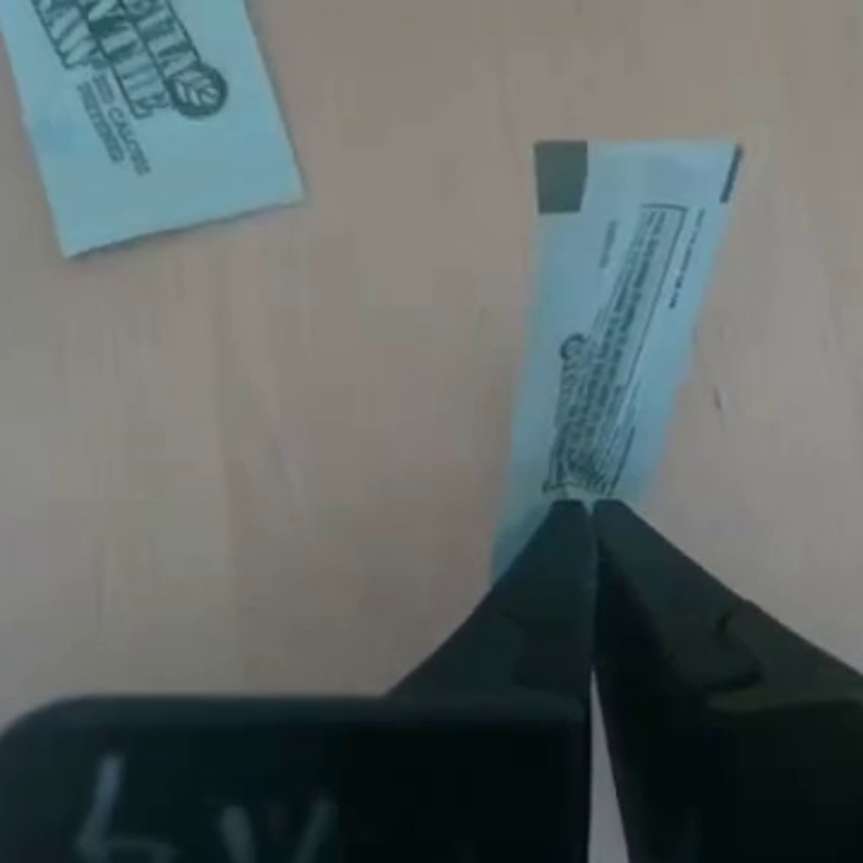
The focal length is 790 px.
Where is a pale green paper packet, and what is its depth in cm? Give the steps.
Position in the image: (152, 116)
Edges: (28, 130), (265, 71)
Size in the image = sqrt((265 - 28)**2 + (130 - 71)**2) = 244 px
Actual size ~ 3.5 cm
Depth = focal length * actual size / size in the image = 790 * 3.5 / 244 = 11.3 cm
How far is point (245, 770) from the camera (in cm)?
3.5
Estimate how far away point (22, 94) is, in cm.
11.2
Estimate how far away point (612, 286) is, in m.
0.099
